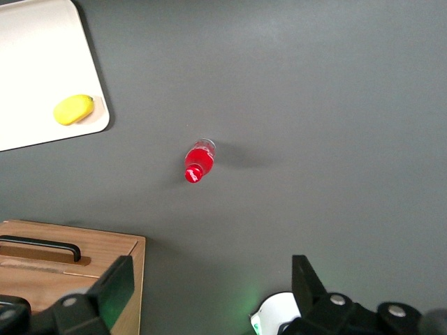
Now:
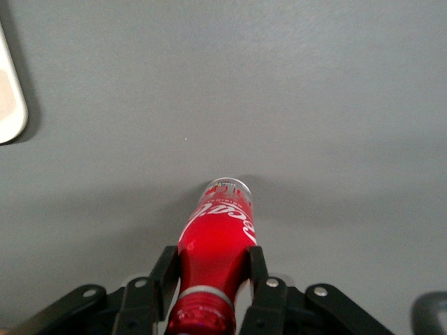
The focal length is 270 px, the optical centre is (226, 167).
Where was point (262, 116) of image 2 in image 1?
[226, 111]
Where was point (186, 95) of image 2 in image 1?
[186, 102]
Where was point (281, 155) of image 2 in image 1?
[237, 131]
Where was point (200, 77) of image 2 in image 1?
[192, 93]
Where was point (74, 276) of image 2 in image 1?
[134, 199]
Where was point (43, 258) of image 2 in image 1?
[118, 190]
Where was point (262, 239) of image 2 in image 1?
[231, 177]
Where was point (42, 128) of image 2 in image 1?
[116, 123]
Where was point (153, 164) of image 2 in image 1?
[171, 138]
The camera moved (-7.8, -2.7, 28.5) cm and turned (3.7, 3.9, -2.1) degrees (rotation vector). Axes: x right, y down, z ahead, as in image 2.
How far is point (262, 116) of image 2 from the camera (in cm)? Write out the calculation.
In image 1: (226, 111)
Lens distortion: small
With the camera's turn undone = (226, 111) rotated by (-3.7, -3.9, 2.1) degrees = (209, 129)
Parallax in x = 209 - 262 = -53 px
Pixels from centre = 209 - 226 = -17 px
Depth = (focal length * move right - pixels from centre * move ahead) / parallax = (270 * (-7.8) - (-17) * 28.5) / (-53) = (-2106 - (-484.5)) / (-53) = -1621.5 / (-53) = 30.6 cm
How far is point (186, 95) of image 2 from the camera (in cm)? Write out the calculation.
In image 1: (186, 102)
Lens distortion: small
With the camera's turn undone = (186, 102) rotated by (-3.7, -3.9, 2.1) degrees = (170, 118)
Parallax in y = 118 - 95 = 23 px
Pixels from centre = 118 - 167 = -49 px
Depth = (focal length * move down - pixels from centre * move ahead) / parallax = (270 * (-2.7) - (-49) * 28.5) / 23 = (-729 - (-1396.5)) / 23 = 667.5 / 23 = 29.0 cm
